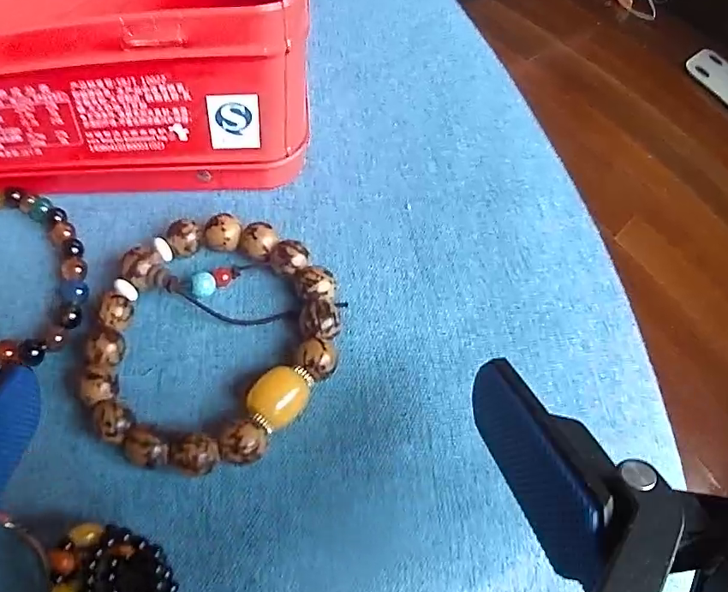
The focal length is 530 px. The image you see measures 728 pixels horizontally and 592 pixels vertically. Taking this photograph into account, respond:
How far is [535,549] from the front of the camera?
11.9cm

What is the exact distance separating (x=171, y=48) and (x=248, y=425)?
9.7 cm

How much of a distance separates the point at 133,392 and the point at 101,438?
0.057 ft

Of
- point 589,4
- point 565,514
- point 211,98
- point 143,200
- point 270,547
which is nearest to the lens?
point 565,514

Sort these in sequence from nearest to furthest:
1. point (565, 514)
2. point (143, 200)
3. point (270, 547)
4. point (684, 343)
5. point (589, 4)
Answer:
point (565, 514) < point (270, 547) < point (143, 200) < point (684, 343) < point (589, 4)

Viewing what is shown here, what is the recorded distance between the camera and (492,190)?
183mm

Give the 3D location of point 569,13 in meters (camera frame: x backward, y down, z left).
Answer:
(-1.348, -0.811, -0.667)

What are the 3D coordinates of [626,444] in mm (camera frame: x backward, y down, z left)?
(-137, 45, -78)

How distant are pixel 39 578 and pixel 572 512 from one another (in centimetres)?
11.6

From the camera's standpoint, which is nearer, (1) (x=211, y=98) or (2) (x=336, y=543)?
(2) (x=336, y=543)

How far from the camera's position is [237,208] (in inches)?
6.48

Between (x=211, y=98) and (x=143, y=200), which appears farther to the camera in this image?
(x=143, y=200)

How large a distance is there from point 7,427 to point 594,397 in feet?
0.49

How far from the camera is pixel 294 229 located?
16.3 centimetres

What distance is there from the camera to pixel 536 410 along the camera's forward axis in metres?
0.09

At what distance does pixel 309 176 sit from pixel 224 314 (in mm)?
59

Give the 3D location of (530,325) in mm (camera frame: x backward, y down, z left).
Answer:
(-154, 10, -51)

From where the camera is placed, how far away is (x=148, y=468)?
113mm

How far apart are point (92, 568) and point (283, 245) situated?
0.10 m

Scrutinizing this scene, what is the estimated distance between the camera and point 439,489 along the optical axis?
0.13m

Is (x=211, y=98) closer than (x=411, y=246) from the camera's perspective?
Yes

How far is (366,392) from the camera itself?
13.8cm

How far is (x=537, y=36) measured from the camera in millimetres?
1233
